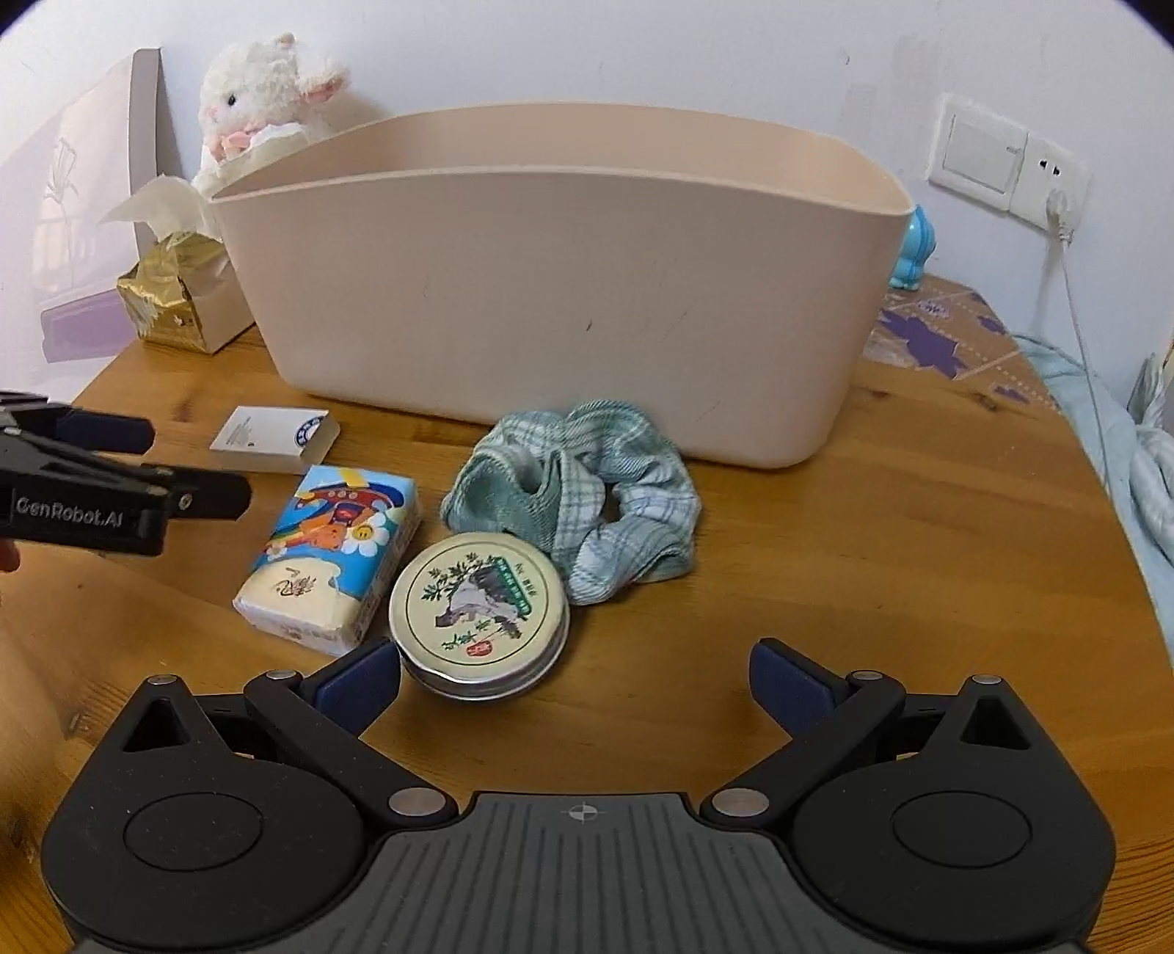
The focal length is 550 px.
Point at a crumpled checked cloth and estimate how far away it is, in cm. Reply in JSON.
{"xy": [587, 487], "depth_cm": 17.0}
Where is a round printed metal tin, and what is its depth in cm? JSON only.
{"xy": [479, 613], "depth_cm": 15.4}
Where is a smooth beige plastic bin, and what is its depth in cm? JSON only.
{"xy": [557, 293], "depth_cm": 16.4}
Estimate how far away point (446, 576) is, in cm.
16.2
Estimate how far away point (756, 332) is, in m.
0.16
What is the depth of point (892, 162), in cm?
33.5
